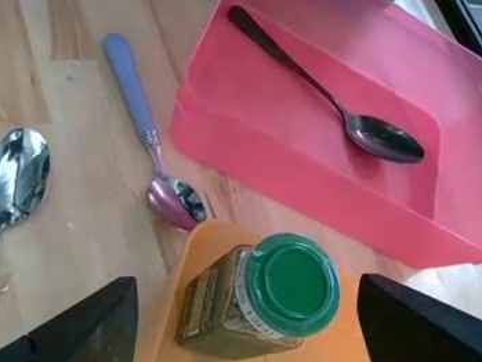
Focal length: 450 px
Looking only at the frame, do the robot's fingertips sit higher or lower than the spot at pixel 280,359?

higher

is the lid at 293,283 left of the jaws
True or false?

false

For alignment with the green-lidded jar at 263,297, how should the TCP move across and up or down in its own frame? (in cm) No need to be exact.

right by 1 cm; down by 4 cm

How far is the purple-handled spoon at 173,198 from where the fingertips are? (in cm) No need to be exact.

19 cm

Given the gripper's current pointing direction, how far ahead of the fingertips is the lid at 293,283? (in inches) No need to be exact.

3 in

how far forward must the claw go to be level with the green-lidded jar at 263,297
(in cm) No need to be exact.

6 cm

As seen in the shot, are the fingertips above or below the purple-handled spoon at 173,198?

below

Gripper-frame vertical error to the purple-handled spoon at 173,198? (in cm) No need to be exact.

down by 3 cm

